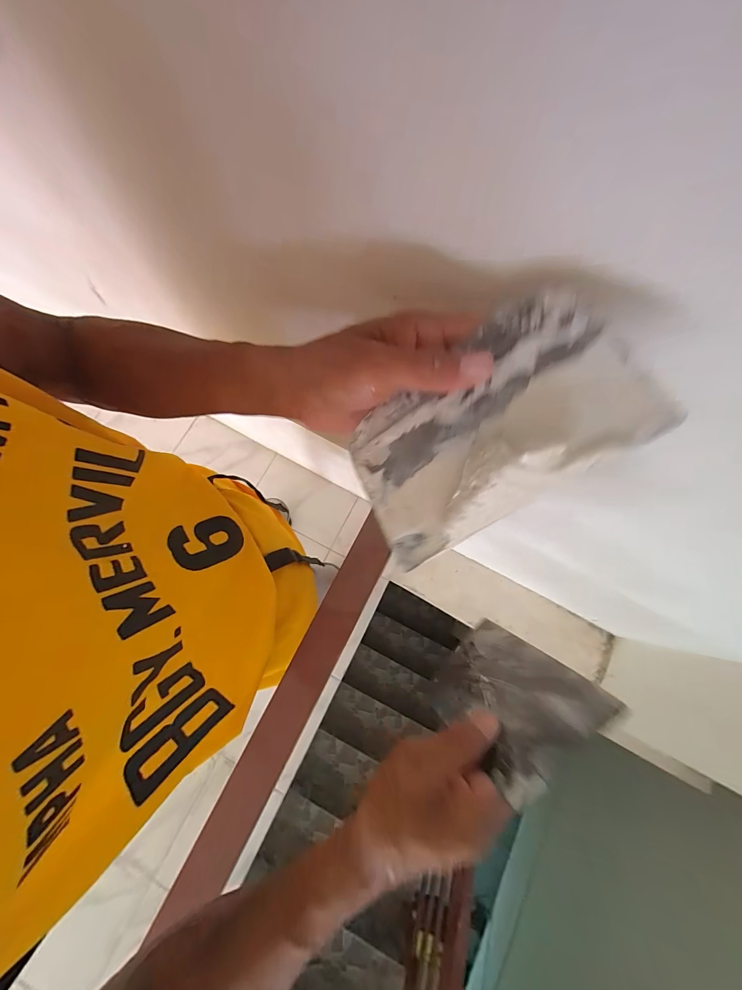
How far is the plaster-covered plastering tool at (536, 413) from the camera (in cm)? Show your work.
Opposite edges: (363, 491), (625, 349)
True span across the line of sight ≈ 15.4 cm
Apparent span = √((625 - 363)² + (491 - 349)²) = 298 px
Focal length ≈ 340 px
Distance = focal length · true span / apparent span = 340 · 15.4 / 298 = 17.6 cm
